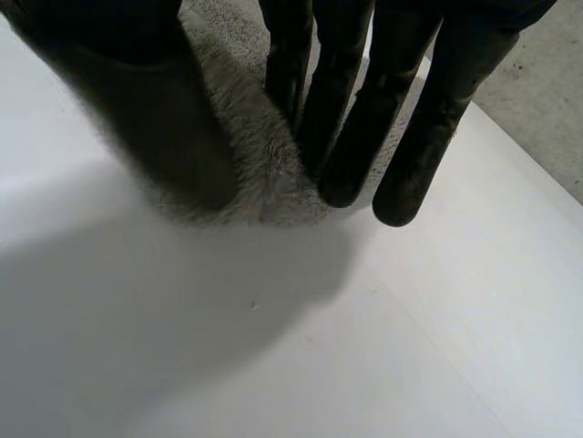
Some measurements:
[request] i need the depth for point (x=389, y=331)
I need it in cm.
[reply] 20.6 centimetres.
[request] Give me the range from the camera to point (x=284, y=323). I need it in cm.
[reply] 18.1 centimetres.
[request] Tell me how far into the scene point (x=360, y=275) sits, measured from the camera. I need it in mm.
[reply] 219 millimetres.
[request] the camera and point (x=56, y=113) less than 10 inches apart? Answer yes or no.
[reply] Yes.
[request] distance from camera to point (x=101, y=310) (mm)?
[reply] 149 millimetres.
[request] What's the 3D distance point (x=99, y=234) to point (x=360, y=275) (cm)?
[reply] 14.4 centimetres.
